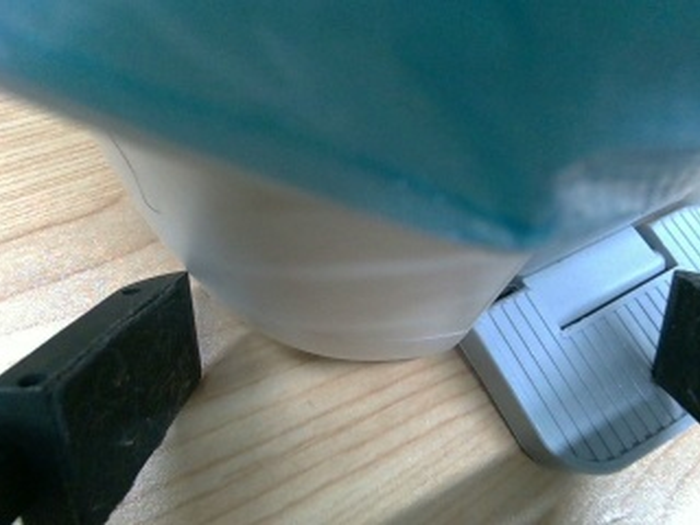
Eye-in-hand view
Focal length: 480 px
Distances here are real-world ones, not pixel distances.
The straight-line distance between the point at <289, 375> and the point at <318, 405> is 0.9 centimeters.
The straight-line distance between the point at <626, 502> and the point at <53, 208> is 14.5 centimeters.
The estimated depth of the point at <620, 414> from the camera is 8.7 centimeters.
The scene depth at the point at <289, 375> is 10.3 centimeters.
Depth-wise, of the point at <53, 208> and the point at <626, 502>, the nearer is the point at <626, 502>.
From the viewpoint of this photo, the point at <462, 493> is 9.3 centimeters away.
The straight-line distance between the point at <620, 414> and the point at <530, 333> is 2.2 centimeters.
